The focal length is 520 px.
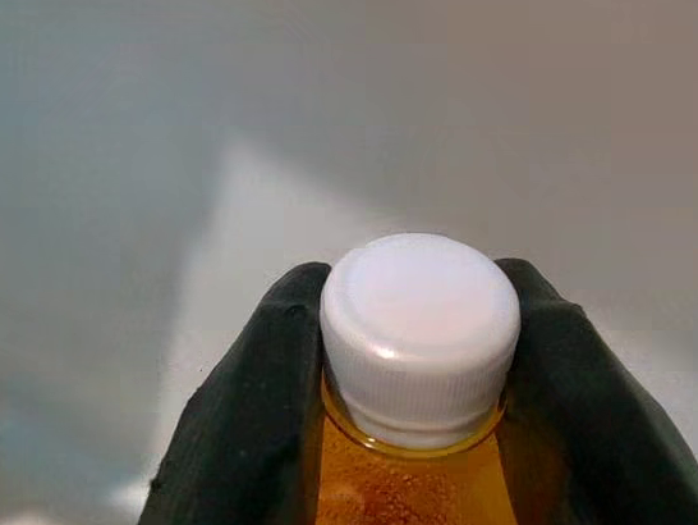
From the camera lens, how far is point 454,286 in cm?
7.2

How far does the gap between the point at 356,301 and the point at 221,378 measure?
20mm

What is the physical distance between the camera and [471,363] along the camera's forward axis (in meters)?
0.064

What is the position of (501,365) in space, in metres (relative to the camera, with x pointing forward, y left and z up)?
(0.067, -0.020, -0.014)

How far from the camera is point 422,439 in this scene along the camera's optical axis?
7.0 centimetres

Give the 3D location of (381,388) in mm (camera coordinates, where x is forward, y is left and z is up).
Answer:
(66, -4, -16)

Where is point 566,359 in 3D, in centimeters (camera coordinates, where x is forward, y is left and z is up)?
(6.2, -2.7, -1.2)

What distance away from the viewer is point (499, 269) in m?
0.077

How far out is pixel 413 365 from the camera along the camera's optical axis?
6.3cm

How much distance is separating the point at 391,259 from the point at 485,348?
0.78 inches

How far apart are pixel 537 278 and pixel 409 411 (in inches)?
1.17

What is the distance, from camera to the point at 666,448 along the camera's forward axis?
56 millimetres

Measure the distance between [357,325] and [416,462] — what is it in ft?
0.076

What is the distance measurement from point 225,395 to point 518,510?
0.145 feet

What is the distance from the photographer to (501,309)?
69 millimetres

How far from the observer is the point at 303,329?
0.067 meters

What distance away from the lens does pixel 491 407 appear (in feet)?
0.233
